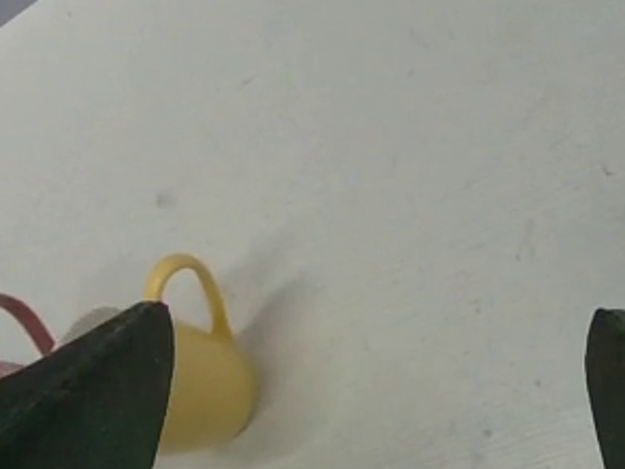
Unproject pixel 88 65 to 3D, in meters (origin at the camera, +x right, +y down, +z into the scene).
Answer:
(-0.177, -0.135, 0.687)

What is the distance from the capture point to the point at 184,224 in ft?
1.917

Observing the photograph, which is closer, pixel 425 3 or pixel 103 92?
pixel 425 3

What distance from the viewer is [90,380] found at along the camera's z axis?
0.366 ft

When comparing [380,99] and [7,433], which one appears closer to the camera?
[7,433]

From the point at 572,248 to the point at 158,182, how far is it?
30.7 centimetres

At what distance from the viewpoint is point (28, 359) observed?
63.7 centimetres

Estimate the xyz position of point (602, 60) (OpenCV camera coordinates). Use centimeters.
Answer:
(15.8, -9.5, 44.3)

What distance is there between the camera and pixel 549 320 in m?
0.424

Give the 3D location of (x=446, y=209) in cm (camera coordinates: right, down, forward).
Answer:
(7.7, -1.4, 47.4)

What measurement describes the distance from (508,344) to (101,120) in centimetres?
37.7

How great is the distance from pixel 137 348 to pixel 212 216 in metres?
0.443

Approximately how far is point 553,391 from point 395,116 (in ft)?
0.631

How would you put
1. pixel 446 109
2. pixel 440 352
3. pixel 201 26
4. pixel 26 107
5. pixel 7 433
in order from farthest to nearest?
pixel 26 107 > pixel 201 26 > pixel 446 109 > pixel 440 352 > pixel 7 433

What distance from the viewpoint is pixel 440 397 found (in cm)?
44.7

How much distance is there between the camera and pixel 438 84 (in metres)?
0.499

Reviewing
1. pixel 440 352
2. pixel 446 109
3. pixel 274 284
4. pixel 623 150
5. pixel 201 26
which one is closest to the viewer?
pixel 623 150

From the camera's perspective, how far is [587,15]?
45.5cm

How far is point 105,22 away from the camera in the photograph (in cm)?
68.8

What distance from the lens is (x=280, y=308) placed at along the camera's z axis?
20.51 inches

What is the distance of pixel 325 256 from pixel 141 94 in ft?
0.729

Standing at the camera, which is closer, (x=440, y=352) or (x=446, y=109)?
(x=440, y=352)

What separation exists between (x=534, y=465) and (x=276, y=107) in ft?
0.939
